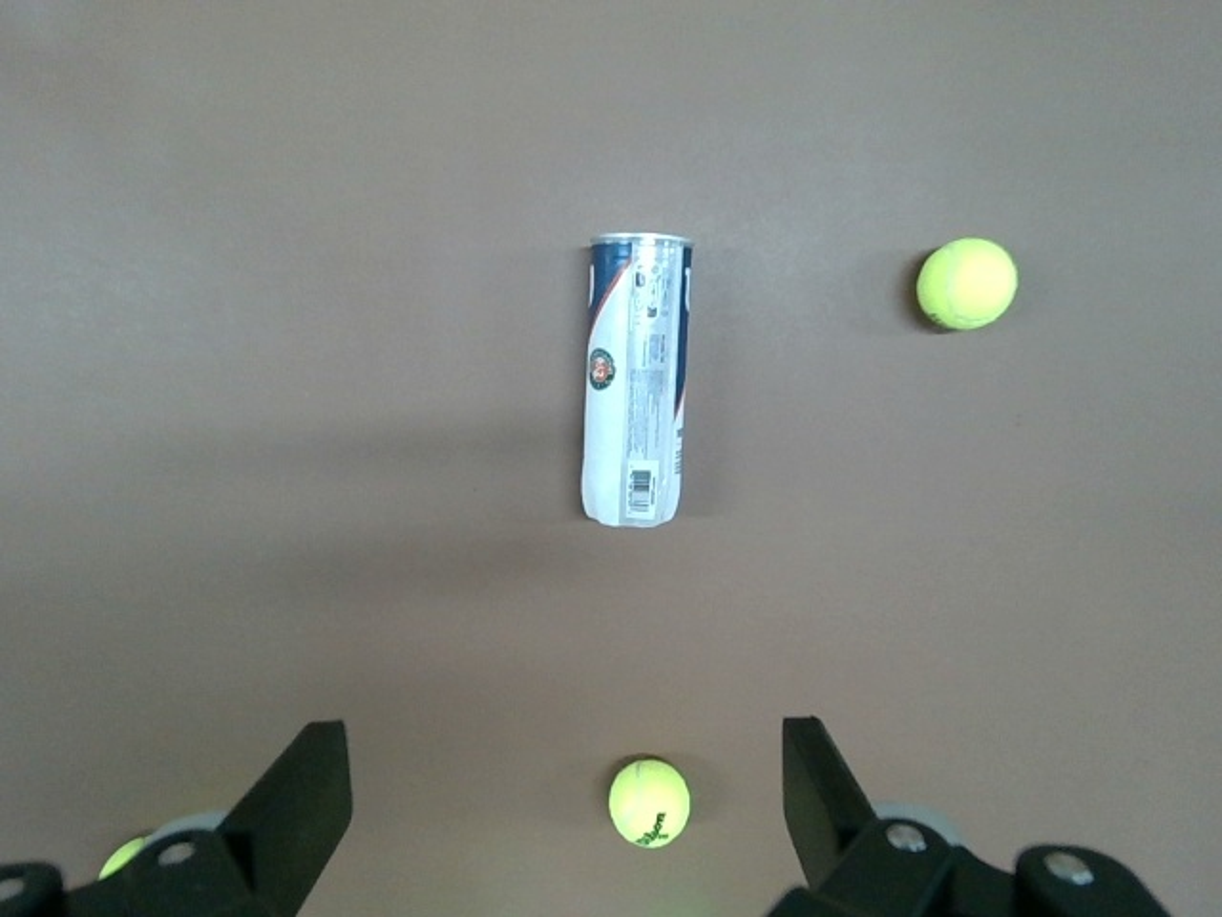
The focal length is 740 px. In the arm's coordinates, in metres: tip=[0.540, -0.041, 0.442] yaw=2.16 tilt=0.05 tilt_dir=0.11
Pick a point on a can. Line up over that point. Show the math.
Can: pixel (638, 268)
Where the gripper would land: (607, 458)
Gap right in the image: about 0.023 m
Gap up in the image: about 0.136 m
Image right, in the arm's axes = (cos(yaw), sin(yaw)) = (cos(2.16), sin(2.16)) = (-0.556, 0.831)
Image up, in the arm's axes = (-sin(yaw), cos(yaw)) = (-0.831, -0.556)
Move = gap right * image right + gap up * image up = 0.023 * (-0.556, 0.831) + 0.136 * (-0.831, -0.556) = (-0.126, -0.057) m
Goal = tip + move = (0.540, -0.041) + (-0.126, -0.057) = (0.414, -0.098) m
Distance to move = sqrt((-0.126)^2 + (-0.057)^2) = 0.138 m
Lined up already (within 0.02 m)? 0.138 >= 0.02, so no
